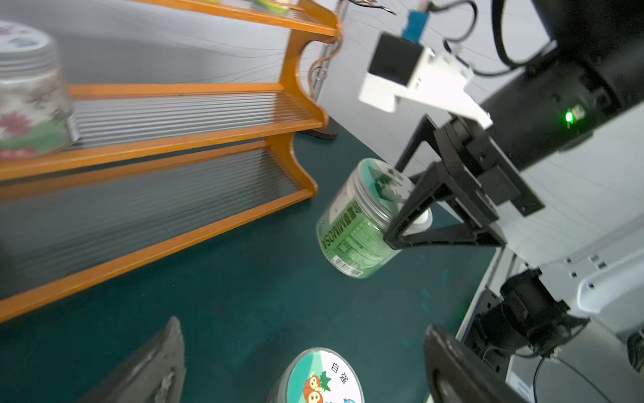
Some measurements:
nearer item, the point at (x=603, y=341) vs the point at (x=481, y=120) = the point at (x=481, y=120)
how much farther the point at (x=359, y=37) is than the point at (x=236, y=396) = 19.4 inches
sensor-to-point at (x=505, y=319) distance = 17.0 inches
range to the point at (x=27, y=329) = 10.0 inches
